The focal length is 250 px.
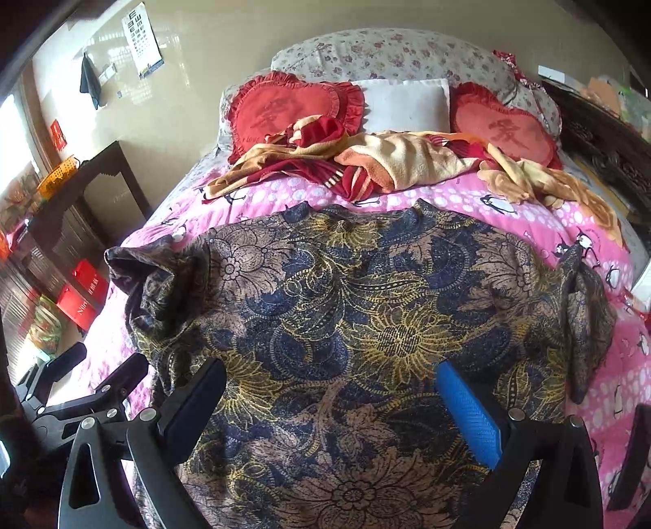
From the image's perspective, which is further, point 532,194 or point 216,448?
point 532,194

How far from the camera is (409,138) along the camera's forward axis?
1.092 feet

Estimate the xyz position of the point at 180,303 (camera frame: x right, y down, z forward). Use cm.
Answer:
(-17.7, 1.8, 26.5)

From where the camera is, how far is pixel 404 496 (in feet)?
0.456

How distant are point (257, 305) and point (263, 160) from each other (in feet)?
0.701

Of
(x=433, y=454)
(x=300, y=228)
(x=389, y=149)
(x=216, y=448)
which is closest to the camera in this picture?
(x=433, y=454)

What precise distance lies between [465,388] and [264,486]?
184 millimetres

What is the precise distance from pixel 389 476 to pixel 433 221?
0.797ft

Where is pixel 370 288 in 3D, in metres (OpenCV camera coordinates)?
(0.041, 0.000, 0.237)

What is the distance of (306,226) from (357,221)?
0.180ft

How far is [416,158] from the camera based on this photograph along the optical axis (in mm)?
306

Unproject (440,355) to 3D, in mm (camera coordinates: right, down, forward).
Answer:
(91, 54, 182)

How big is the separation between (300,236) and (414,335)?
0.151 meters

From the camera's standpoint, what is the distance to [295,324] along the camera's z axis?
0.243 metres

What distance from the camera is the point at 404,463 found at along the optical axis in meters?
0.154

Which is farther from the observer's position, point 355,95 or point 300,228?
point 355,95

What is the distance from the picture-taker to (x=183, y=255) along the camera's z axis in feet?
0.947

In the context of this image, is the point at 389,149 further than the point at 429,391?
Yes

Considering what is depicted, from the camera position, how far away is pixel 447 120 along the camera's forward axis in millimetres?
563

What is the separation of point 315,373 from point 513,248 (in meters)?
0.232

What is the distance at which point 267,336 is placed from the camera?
0.244 metres

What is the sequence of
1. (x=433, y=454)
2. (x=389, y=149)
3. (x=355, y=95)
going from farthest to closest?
(x=355, y=95)
(x=389, y=149)
(x=433, y=454)

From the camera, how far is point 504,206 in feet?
0.849
